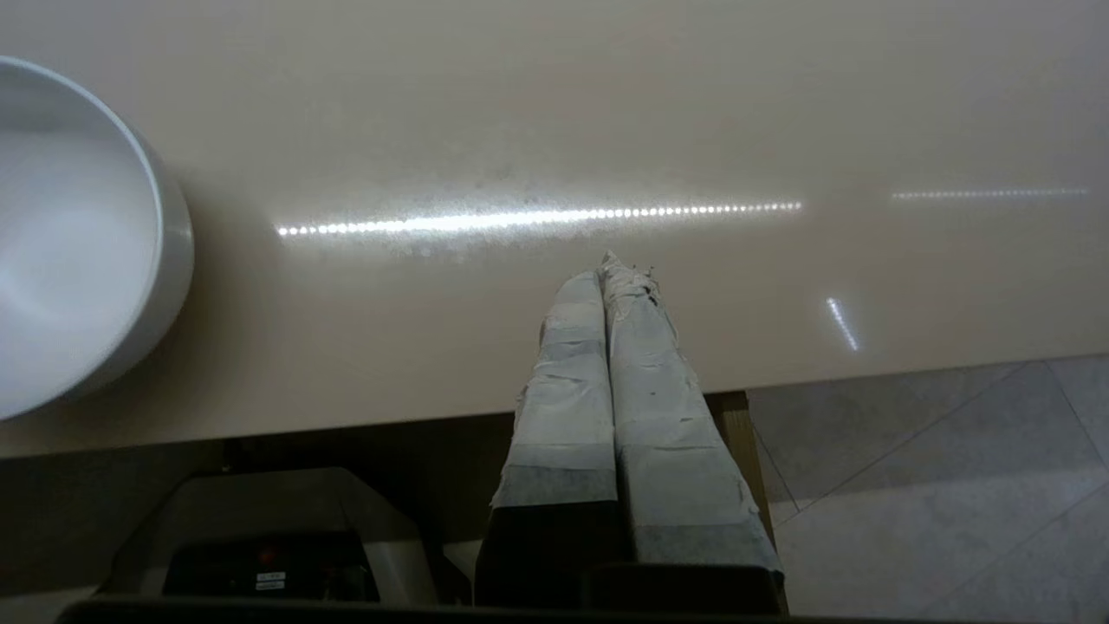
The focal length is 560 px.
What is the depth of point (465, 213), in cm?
25.4
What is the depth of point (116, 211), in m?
0.22
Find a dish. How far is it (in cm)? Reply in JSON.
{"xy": [70, 242], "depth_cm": 21.8}
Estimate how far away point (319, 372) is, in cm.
23.9
